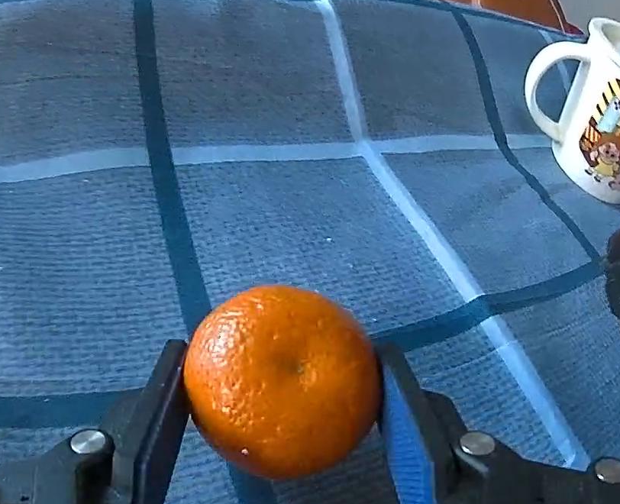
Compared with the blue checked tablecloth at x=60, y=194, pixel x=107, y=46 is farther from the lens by 2.8 centimeters.
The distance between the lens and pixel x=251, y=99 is 22.1 centimeters.
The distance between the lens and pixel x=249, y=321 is 10.1 centimeters.
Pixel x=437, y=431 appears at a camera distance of 8.3 centimeters.
